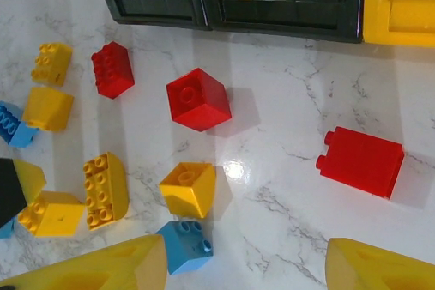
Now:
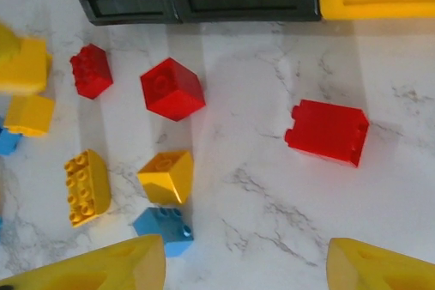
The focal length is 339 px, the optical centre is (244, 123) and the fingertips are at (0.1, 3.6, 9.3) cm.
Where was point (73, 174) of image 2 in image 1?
[91, 176]
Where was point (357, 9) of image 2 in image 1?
[402, 36]
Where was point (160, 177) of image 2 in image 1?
[182, 190]
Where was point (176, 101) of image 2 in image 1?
[202, 114]
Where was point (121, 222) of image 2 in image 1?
[138, 228]
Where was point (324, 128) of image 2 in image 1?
[360, 160]
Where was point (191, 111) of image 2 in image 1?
[217, 122]
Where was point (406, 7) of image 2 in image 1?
out of view
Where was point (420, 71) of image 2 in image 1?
out of view
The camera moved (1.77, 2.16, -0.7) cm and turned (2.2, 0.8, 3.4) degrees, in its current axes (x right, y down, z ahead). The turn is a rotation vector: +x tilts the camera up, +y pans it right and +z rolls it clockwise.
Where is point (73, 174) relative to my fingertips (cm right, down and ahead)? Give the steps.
Same point in image 1: (91, 176)
Lens distortion: small
With the camera's turn undone = (91, 176) rotated by (-2.2, -0.8, -3.4) degrees = (88, 199)
Shift in y = 199 - 174 = 25 px
Pixels from centre = 199 - 123 = 76 px
Depth = (focal length · move down - pixels from centre · move ahead) / shift = (339 · 2.16 - 76 · (-0.7)) / 25 = (732.24 - (-53.2)) / 25 = 785.44 / 25 = 31.4 cm
Right of the camera ≈ -16.0 cm
Down from the camera ≈ 4.8 cm
From the fingertips = (right, down, depth) - fingertips = (-16.0, 4.8, 31.4) - (0.1, 3.6, 9.3) = (-16.1, 1.2, 22.1) cm
If I closed now, would that point be between the fingertips? no
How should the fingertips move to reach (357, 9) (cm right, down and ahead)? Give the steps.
Same point in image 1: (402, 36)
Lens distortion: small
With the camera's turn undone = (402, 36) rotated by (-2.2, -0.8, -3.4) degrees = (390, 41)
Shift in x = 390 - 357 = 33 px
Pixels from centre = 390 - 244 = 146 px
Depth = (focal length · move right - pixels from centre · move ahead) / shift = (339 · 1.77 - 146 · (-0.7)) / 33 = (600.03 - (-102.2)) / 33 = 702.23 / 33 = 21.3 cm
Right of the camera ≈ 7.2 cm
Down from the camera ≈ -7.3 cm
From the fingertips = (right, down, depth) - fingertips = (7.2, -7.3, 21.3) - (0.1, 3.6, 9.3) = (7.1, -10.9, 12.0) cm
If I closed now, would that point be between the fingertips? no
